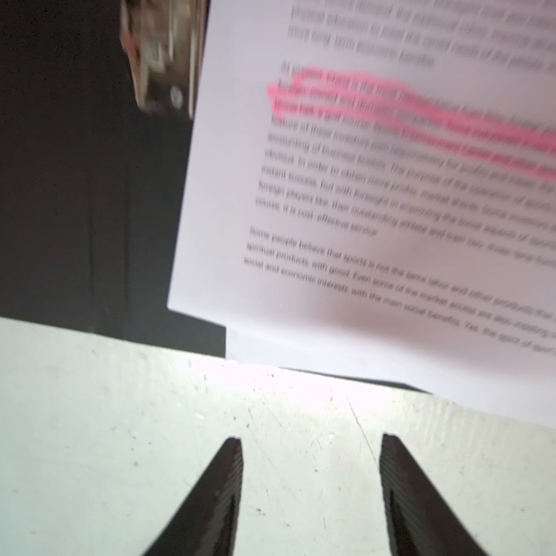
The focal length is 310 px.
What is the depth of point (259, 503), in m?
0.172
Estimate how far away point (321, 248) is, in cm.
14.0
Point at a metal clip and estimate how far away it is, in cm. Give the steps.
Pixel: (161, 26)
Edges: (128, 57), (201, 59)
Size in pixels = √((201 − 128)² + (59 − 57)²) = 73 px
Actual size ≈ 3.3 cm
Depth = focal length × actual size / size in pixels = 310 × 3.3 / 73 = 14.0 cm
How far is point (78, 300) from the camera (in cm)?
16.2
